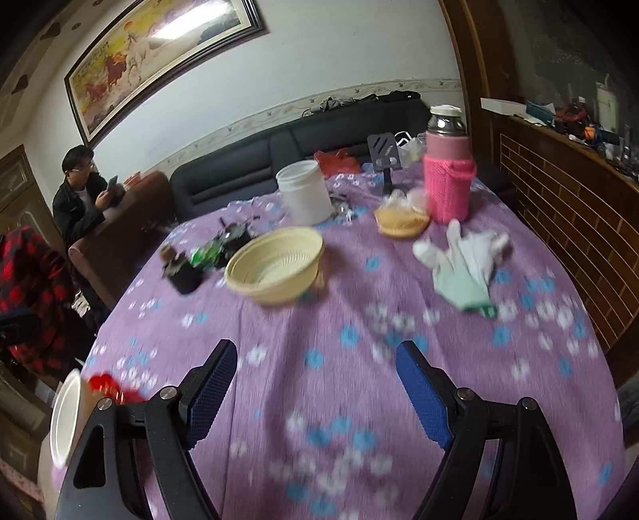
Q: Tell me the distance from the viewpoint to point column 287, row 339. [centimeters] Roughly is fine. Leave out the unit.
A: 28
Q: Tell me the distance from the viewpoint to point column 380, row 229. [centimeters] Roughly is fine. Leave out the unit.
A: 38
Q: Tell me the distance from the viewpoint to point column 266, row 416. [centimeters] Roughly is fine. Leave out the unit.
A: 22
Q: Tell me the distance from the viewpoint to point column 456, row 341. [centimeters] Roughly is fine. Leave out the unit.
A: 22
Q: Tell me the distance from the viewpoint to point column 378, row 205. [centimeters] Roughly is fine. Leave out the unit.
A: 44
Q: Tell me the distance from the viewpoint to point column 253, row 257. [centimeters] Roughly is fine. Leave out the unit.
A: 38
